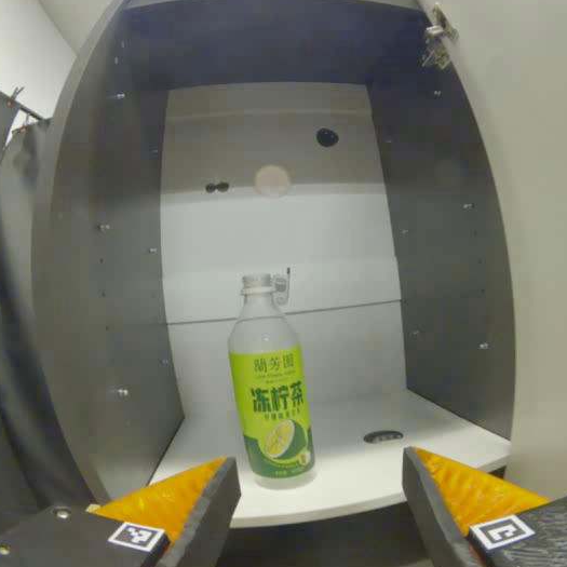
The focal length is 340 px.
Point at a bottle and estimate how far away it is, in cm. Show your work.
Position in the image: (262, 351)
Endpoints: (233, 386), (303, 376)
Size in pixels = √((303 − 233)² + (386 − 376)²) = 71 px
Real size ≈ 5.2 cm
Distance = focal length × real size ÷ size in pixels = 340 × 5.2 ÷ 71 = 24.9 cm
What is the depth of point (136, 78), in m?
0.282
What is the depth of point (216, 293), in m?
0.429
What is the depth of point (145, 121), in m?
0.339
